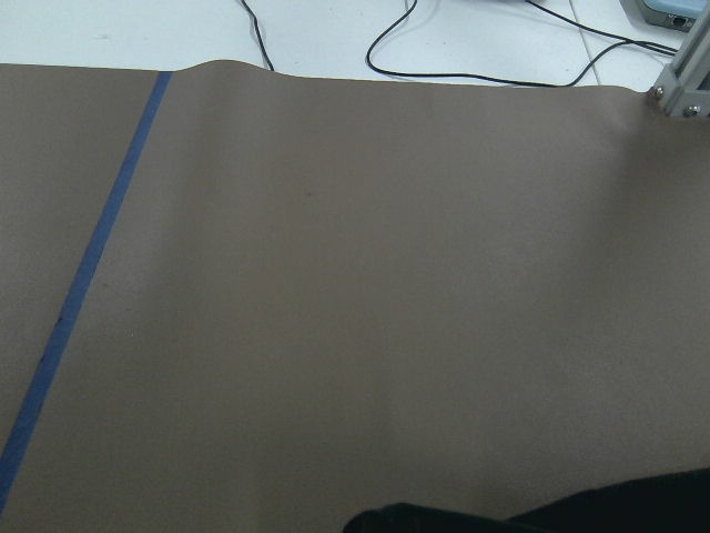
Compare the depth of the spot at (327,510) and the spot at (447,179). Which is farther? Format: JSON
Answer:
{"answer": "spot at (447,179)"}
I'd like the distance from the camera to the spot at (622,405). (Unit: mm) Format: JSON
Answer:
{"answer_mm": 257}
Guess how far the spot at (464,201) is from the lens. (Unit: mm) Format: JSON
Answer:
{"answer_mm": 328}
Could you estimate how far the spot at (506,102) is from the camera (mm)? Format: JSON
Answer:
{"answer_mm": 381}
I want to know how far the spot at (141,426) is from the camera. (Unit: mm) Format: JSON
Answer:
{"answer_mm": 245}
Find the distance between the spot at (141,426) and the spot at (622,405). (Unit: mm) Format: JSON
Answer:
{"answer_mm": 235}
